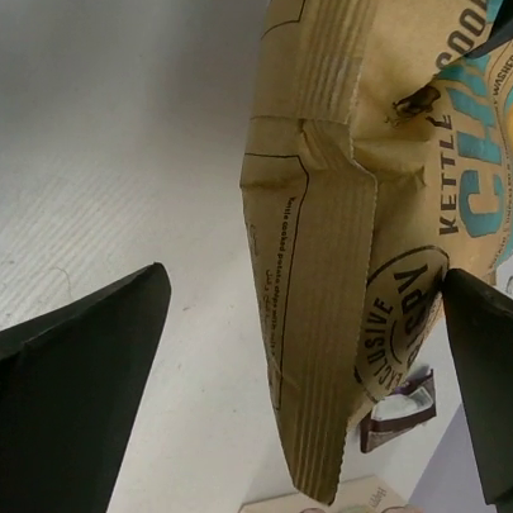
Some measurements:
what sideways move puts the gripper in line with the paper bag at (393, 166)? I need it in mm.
Approximately 24mm right.
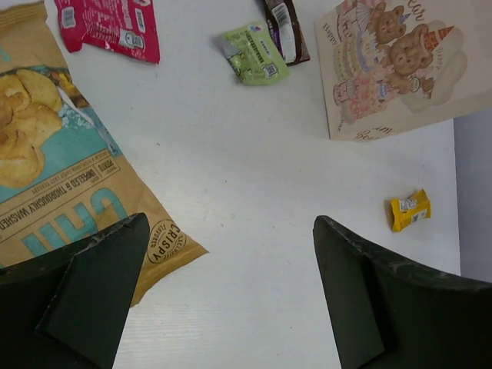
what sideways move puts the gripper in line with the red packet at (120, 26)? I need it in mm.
Approximately 125mm left.
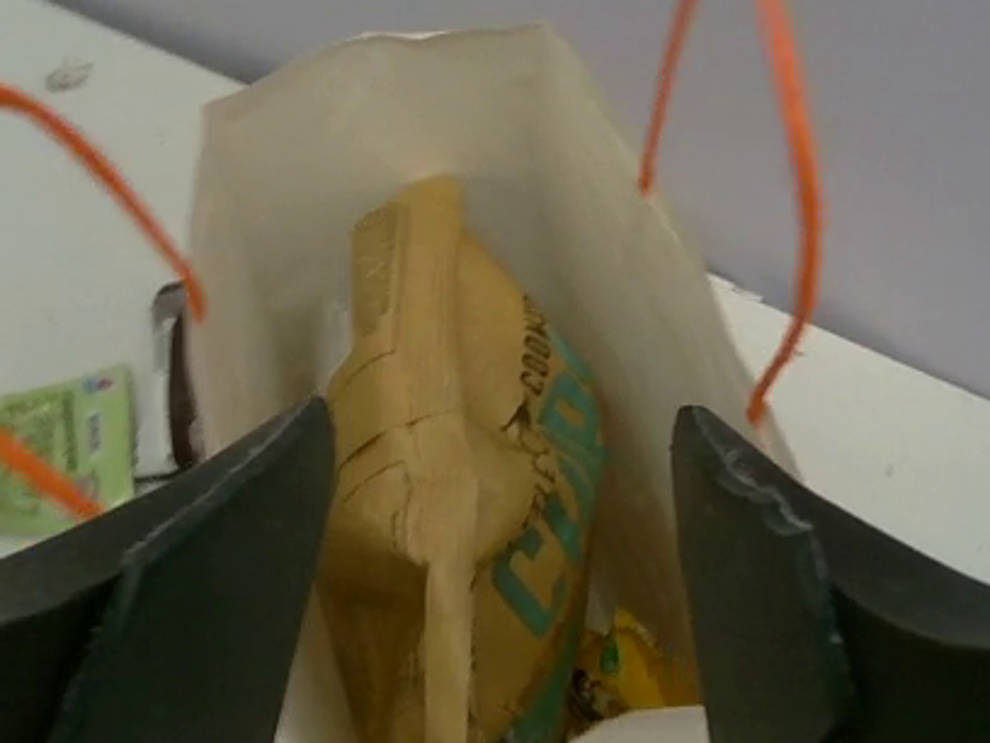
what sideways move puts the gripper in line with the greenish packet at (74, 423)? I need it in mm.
Approximately 242mm left.
